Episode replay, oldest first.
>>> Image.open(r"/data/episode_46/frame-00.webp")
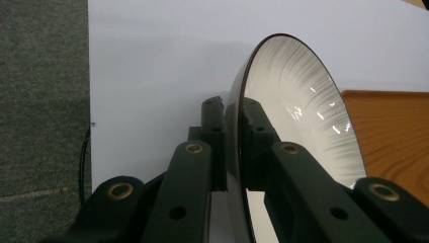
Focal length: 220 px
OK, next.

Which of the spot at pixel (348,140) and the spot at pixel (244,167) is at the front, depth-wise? the spot at pixel (244,167)
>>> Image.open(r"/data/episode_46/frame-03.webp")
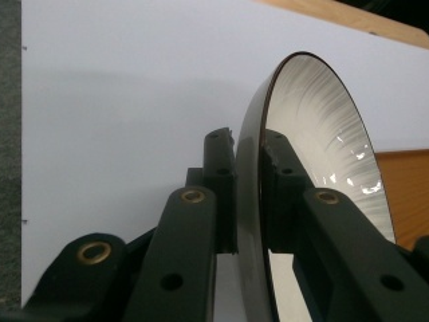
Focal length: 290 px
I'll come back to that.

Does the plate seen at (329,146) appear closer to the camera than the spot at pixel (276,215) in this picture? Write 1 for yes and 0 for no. 0
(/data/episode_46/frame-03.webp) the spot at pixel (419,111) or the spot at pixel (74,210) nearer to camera the spot at pixel (74,210)
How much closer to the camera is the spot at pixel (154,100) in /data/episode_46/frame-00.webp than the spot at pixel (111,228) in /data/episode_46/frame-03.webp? 24 mm
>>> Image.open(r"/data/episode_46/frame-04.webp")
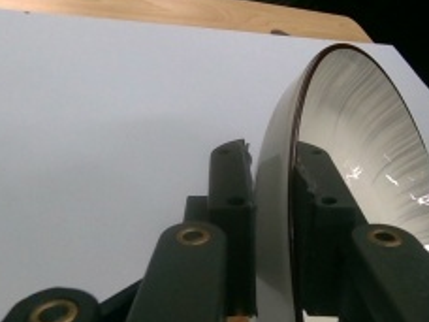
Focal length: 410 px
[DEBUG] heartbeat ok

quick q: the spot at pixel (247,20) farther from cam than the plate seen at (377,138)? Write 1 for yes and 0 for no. 1
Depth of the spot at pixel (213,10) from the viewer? about 552 mm
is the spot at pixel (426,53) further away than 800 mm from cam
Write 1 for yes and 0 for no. 1
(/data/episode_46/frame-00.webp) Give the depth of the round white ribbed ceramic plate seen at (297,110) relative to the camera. about 200 mm
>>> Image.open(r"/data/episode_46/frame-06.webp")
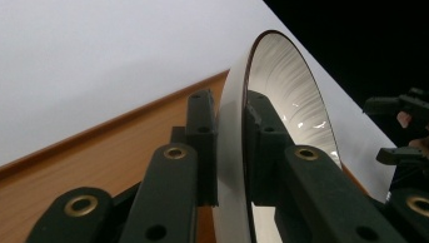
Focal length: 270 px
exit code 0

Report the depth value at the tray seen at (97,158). about 211 mm
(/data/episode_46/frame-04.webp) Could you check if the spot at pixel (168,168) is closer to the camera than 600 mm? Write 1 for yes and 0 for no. 1
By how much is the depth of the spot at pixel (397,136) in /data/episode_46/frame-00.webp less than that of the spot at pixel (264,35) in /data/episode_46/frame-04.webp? 258 mm
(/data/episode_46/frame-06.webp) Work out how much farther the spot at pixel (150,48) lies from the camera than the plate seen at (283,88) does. about 112 mm
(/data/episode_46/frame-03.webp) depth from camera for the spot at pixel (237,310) about 184 mm
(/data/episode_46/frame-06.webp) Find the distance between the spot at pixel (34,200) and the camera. about 174 mm
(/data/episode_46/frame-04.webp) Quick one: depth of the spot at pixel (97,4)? about 444 mm
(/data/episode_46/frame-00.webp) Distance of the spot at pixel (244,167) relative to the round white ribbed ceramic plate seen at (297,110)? about 131 mm
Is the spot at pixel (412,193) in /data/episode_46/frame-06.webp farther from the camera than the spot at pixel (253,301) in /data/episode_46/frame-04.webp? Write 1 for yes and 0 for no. 0
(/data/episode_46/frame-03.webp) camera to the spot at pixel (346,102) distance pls about 198 mm
